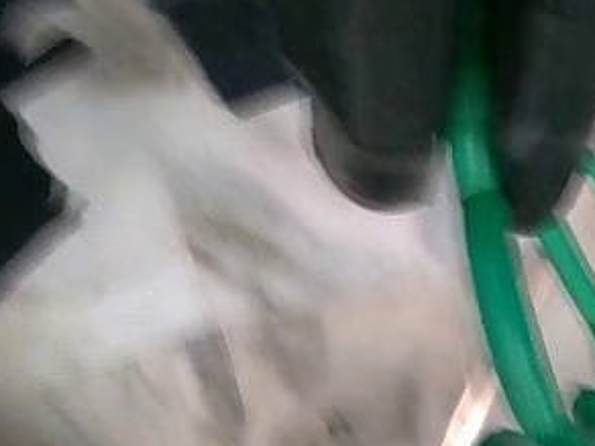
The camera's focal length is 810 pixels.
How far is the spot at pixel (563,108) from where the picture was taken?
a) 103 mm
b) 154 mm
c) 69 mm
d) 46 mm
c) 69 mm
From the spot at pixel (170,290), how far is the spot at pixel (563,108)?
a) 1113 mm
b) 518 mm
a) 1113 mm
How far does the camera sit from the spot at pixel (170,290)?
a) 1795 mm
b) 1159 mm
b) 1159 mm
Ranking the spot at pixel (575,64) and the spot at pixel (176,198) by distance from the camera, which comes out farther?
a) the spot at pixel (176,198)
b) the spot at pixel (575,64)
a) the spot at pixel (176,198)
